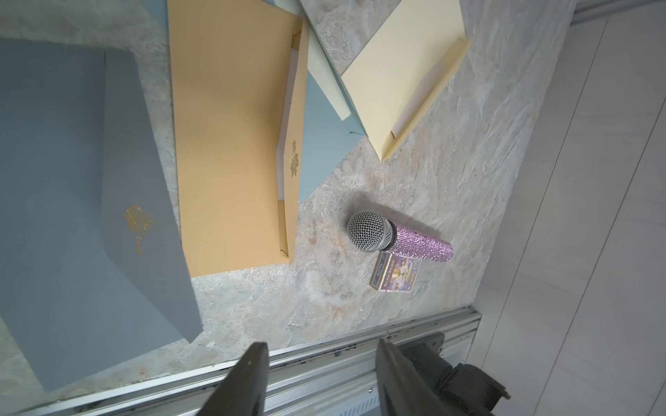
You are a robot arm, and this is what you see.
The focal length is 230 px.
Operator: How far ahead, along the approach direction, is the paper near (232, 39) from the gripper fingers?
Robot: 16.1 cm
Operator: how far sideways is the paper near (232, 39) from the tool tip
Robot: Left: 7.1 cm
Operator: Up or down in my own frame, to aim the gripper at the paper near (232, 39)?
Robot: Up
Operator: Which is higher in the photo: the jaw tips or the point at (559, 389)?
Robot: The jaw tips
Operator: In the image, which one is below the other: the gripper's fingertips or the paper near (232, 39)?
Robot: The gripper's fingertips
